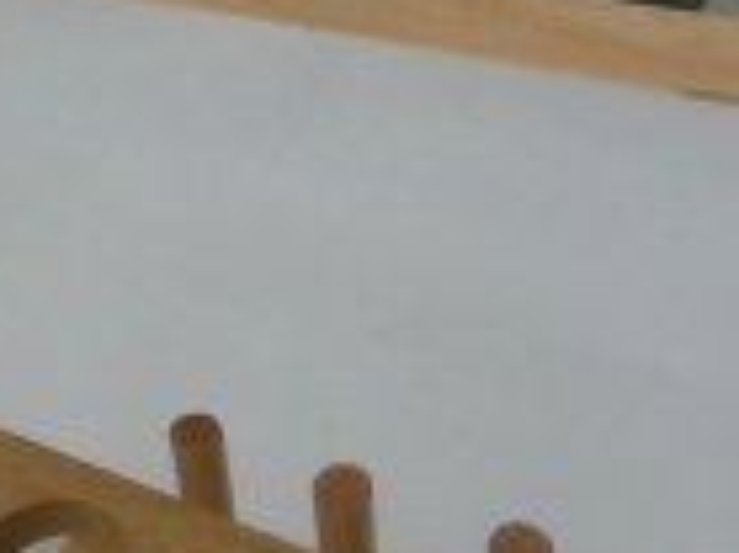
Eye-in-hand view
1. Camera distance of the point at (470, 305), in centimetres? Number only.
32.8
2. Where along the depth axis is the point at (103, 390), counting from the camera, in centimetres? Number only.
30.7
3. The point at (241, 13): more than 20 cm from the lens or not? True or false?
true
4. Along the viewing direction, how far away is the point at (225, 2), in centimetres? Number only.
51.9
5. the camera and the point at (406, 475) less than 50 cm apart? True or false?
true
